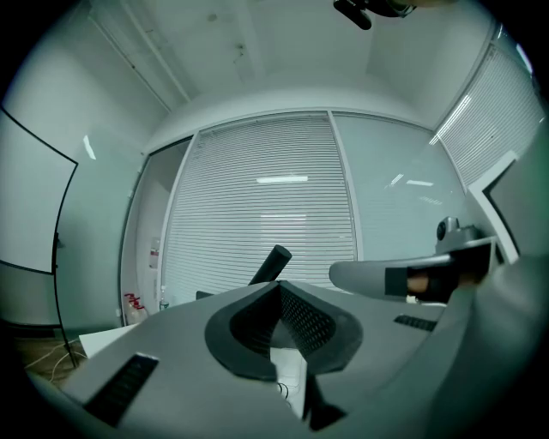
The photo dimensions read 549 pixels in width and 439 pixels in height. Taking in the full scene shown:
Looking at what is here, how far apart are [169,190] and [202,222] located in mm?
791

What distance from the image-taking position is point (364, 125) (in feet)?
2.584

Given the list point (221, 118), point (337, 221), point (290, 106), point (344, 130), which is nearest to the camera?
point (337, 221)

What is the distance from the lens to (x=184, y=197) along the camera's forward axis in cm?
82.9

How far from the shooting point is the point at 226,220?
0.731m

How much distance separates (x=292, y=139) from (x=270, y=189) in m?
0.433

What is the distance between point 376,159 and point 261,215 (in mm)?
850

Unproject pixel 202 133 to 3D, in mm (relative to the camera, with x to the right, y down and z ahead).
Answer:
(-704, -832, 1021)

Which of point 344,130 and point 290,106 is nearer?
point 344,130

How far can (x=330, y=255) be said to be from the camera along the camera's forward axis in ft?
1.989

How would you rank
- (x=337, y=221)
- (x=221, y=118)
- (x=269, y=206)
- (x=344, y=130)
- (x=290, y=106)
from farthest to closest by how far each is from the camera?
(x=221, y=118), (x=290, y=106), (x=344, y=130), (x=269, y=206), (x=337, y=221)

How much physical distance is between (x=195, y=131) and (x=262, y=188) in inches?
40.62

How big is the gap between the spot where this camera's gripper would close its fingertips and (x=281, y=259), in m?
0.157

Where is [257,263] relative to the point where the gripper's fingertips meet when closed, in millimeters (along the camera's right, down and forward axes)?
(-101, 178, 535)

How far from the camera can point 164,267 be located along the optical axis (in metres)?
0.703

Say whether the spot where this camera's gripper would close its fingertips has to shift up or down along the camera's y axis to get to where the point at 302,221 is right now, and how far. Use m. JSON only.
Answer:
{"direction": "up", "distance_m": 0.040}

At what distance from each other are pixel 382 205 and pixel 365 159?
32.4 cm

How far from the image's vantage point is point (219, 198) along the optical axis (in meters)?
0.781

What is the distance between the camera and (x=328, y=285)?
565 mm

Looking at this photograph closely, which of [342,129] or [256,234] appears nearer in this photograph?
[256,234]

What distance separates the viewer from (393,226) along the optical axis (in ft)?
1.930

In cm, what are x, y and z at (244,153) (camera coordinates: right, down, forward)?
(-22.0, -46.6, 85.3)

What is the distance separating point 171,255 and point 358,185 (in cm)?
128.0

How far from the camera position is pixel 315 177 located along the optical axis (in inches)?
28.62

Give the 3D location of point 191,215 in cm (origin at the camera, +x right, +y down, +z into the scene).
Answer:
(-56.2, -2.3, 77.9)

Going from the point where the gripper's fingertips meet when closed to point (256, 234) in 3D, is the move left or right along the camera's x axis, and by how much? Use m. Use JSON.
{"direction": "left", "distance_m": 0.114}

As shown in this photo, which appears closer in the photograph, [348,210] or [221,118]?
[348,210]
